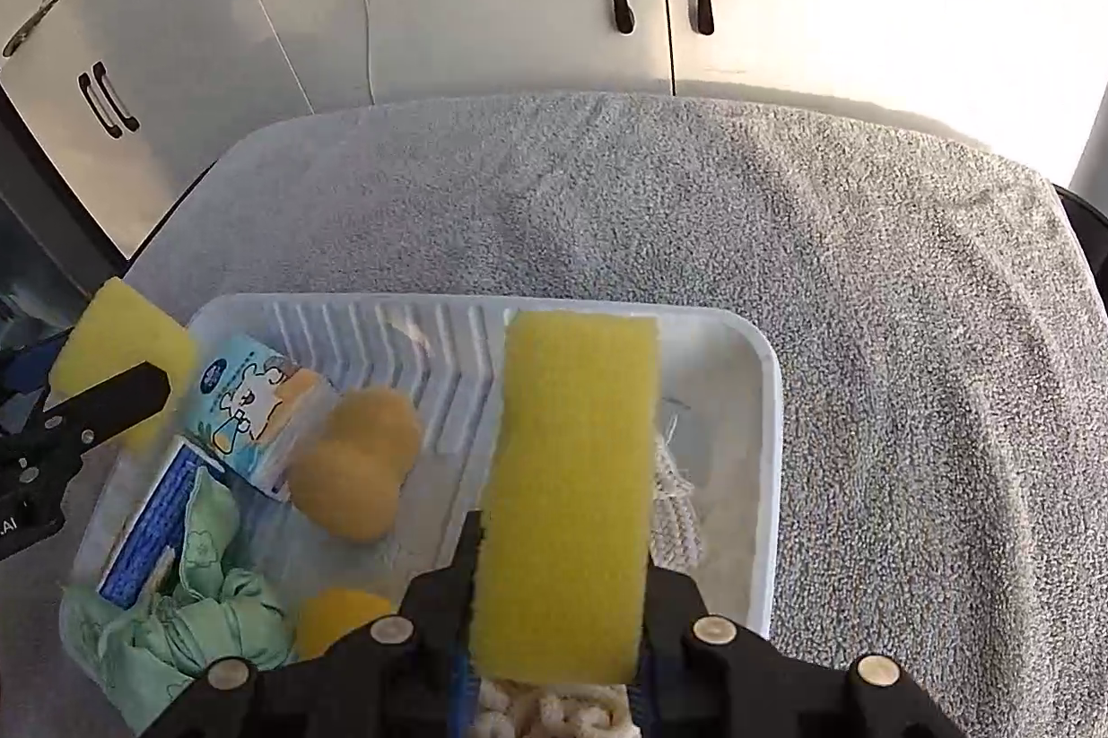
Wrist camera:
Dragging the grey towel at (x=968, y=512) to the right in the image: away from the centre or toward the centre?
[A] toward the centre
[B] away from the centre
[B]
If the grey towel at (x=968, y=512) swapped spots with whatever lies at the centre of the frame, would the grey towel at (x=968, y=512) head left or right?
[A] right
[B] left
[B]
